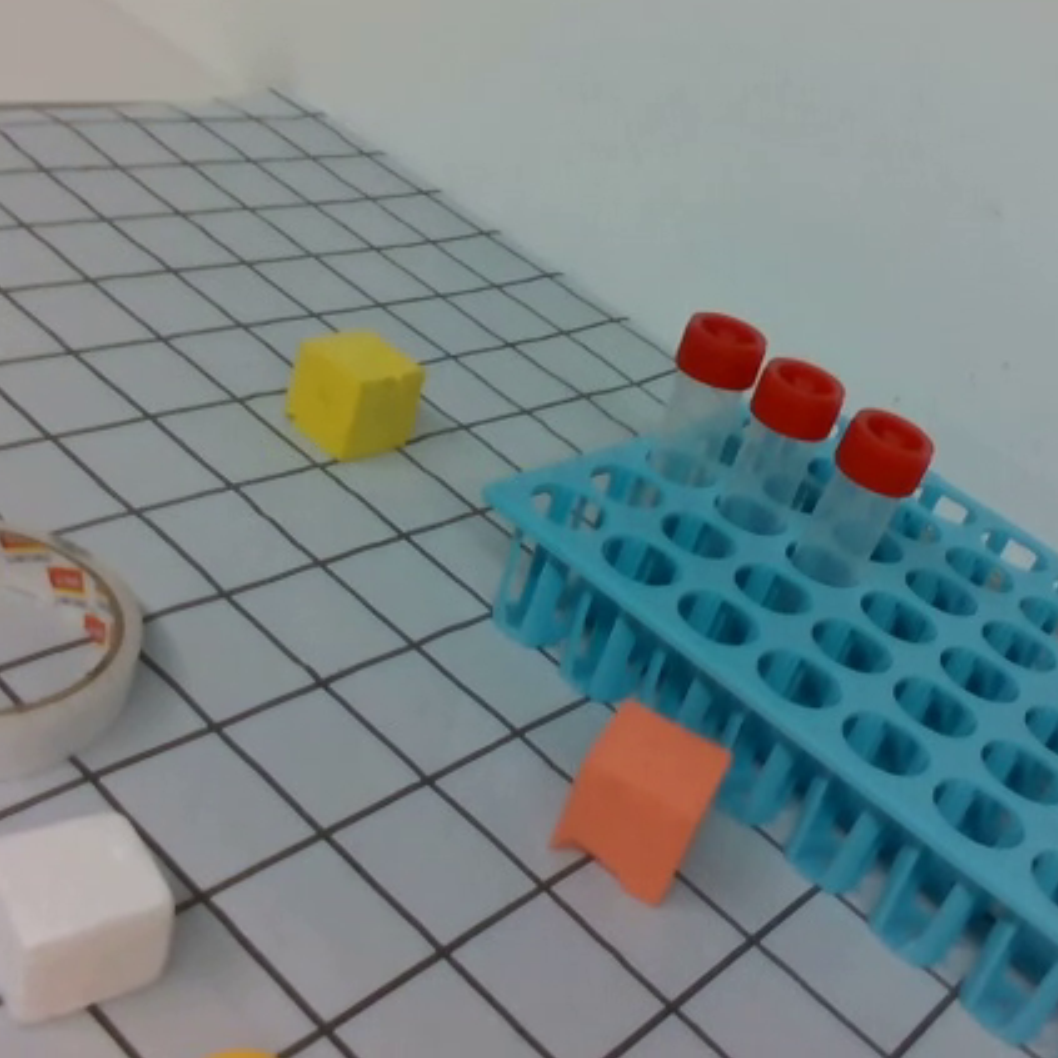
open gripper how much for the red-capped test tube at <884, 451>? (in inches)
about 0.9 in
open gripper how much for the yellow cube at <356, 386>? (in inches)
about 1.9 in
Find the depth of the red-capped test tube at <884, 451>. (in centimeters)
about 48.1 cm
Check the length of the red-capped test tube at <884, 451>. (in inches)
about 2.3 in
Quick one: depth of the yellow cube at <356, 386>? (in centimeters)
about 54.3 cm
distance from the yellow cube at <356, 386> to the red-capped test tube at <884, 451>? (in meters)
about 0.190 m
